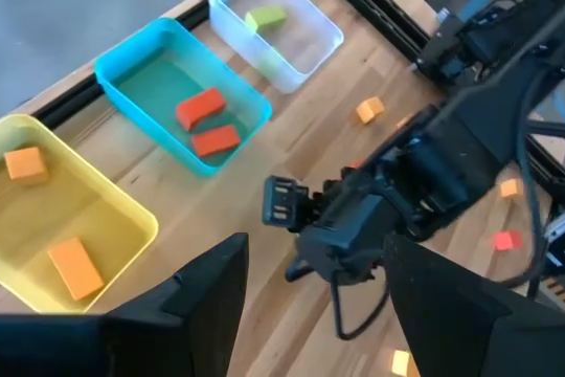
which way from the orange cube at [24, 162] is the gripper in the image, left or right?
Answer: right
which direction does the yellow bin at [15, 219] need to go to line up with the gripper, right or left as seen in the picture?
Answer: right
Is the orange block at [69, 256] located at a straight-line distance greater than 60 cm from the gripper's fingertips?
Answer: no
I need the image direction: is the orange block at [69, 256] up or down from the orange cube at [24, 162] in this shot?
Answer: down
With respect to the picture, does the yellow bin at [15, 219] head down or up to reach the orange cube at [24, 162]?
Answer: up
